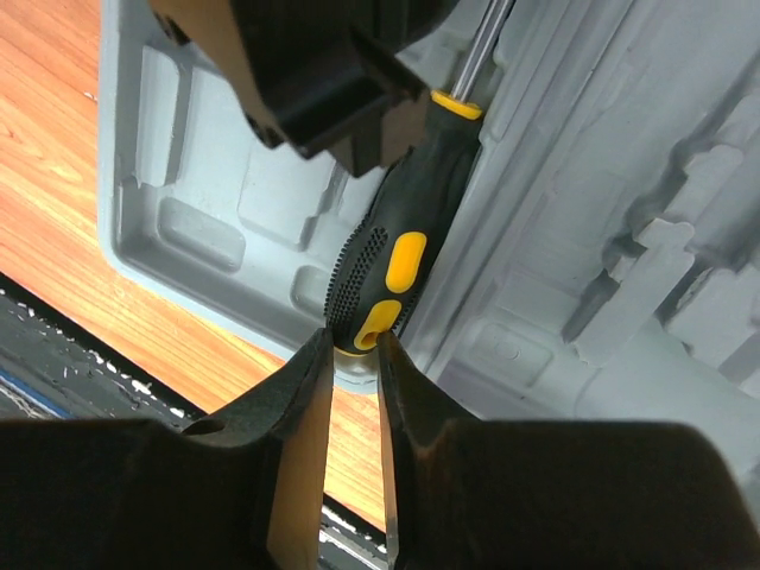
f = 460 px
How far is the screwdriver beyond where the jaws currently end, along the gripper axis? 0.7 cm
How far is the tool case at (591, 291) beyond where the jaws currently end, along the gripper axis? 0.6 cm
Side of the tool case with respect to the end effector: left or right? Right
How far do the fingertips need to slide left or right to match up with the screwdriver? Right: 0.9 cm
